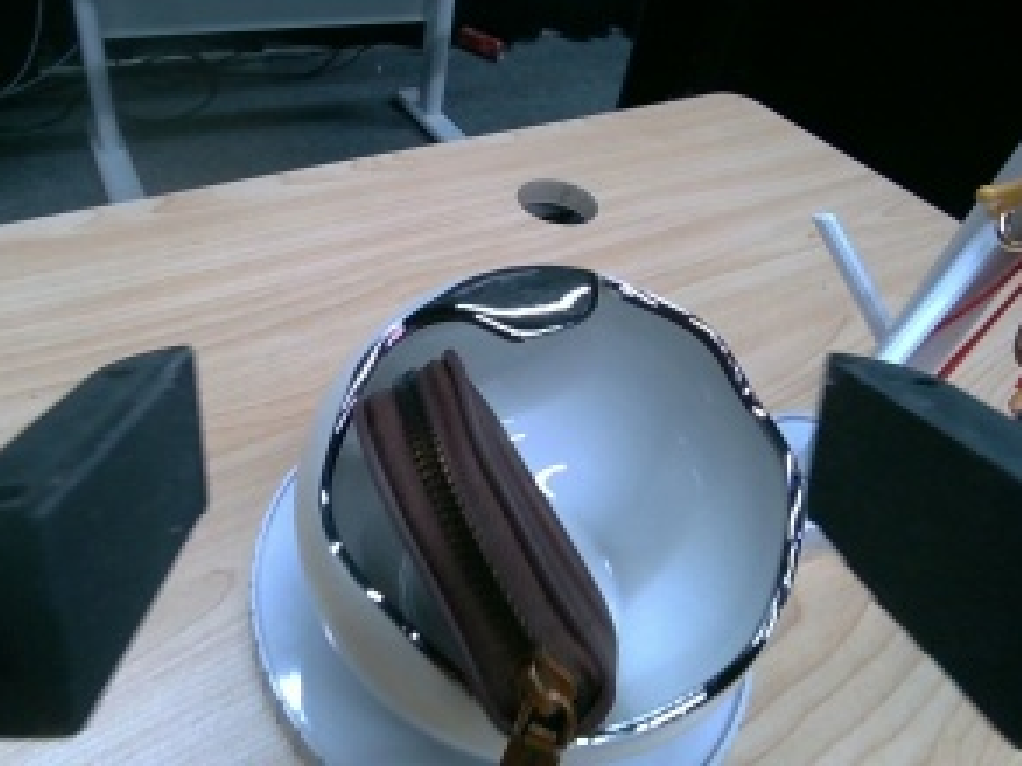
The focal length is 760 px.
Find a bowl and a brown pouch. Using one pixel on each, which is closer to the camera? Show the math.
Bowl: at (638, 424), depth ≈ 24.5 cm
Brown pouch: at (516, 596), depth ≈ 13.8 cm
Compare the depths: 13.8 < 24.5
Closer: brown pouch
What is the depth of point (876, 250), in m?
0.466
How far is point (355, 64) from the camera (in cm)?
215.0
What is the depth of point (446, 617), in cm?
14.4
